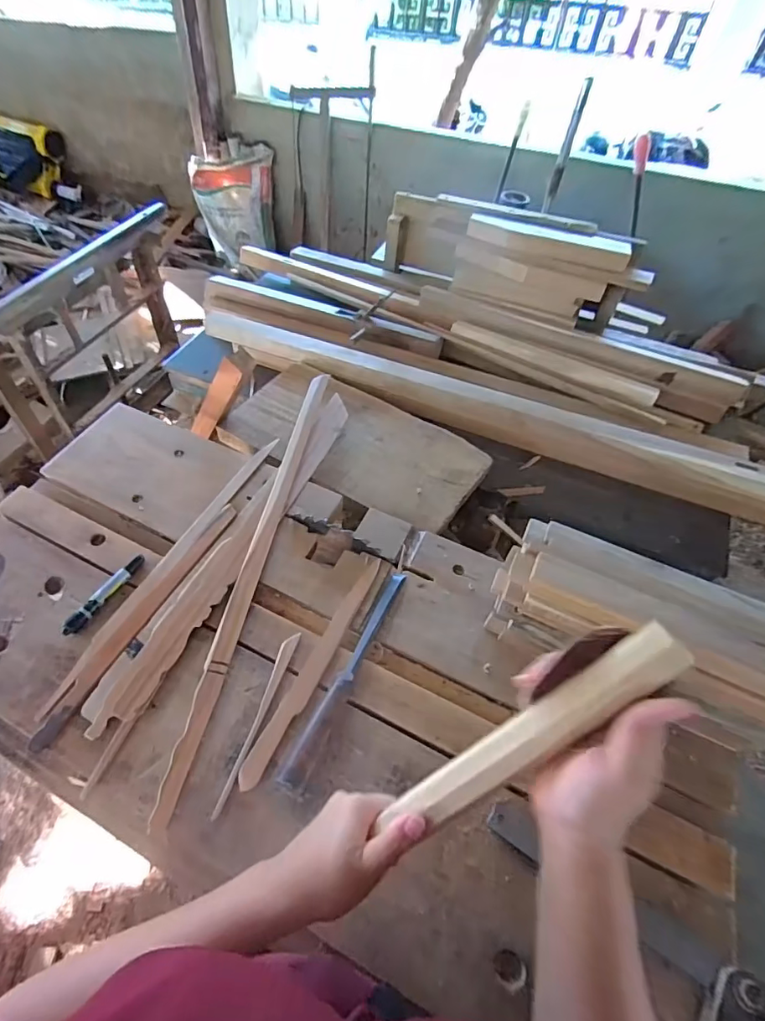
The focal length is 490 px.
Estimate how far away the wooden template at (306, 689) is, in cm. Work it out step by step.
Edges: (379, 561), (239, 790)
Actual size across the view ≈ 34.3 cm
Apparent size = sqrt((379 - 239)^2 + (790 - 561)^2) = 268 px
Distance = focal length * actual size / apparent size = 490 * 34.3 / 268 = 62.7 cm
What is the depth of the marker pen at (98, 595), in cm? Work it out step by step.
Edges: (143, 556), (64, 635)
Actual size across the view ≈ 15.4 cm
Apparent size = sqrt((143 - 64)^2 + (635 - 556)^2) = 112 px
Distance = focal length * actual size / apparent size = 490 * 15.4 / 112 = 67.4 cm
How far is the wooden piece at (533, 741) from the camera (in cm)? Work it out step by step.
Edges: (374, 835), (677, 640)
Actual size across the view ≈ 24.6 cm
Apparent size = sqrt((677 - 374)^2 + (835 - 640)^2) = 360 px
Distance = focal length * actual size / apparent size = 490 * 24.6 / 360 = 33.5 cm
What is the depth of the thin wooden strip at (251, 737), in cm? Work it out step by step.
Edges: (293, 634), (211, 819)
Actual size across the view ≈ 23.8 cm
Apparent size = sqrt((293 - 211)^2 + (819 - 634)^2) = 202 px
Distance = focal length * actual size / apparent size = 490 * 23.8 / 202 = 57.7 cm
